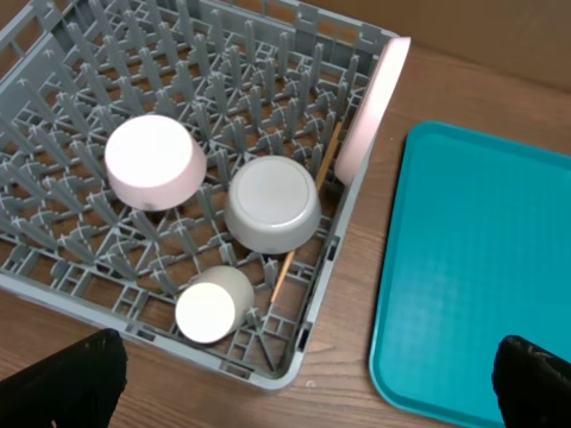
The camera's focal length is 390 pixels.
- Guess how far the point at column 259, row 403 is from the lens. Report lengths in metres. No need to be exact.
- about 0.44 metres
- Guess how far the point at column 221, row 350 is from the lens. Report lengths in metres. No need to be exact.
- about 0.45 metres
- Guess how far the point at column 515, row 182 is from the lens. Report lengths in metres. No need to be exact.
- about 0.56 metres
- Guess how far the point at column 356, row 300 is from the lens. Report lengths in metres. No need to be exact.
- about 0.49 metres
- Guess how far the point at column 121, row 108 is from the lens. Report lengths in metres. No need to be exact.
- about 0.57 metres
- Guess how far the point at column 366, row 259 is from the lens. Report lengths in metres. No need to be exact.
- about 0.51 metres
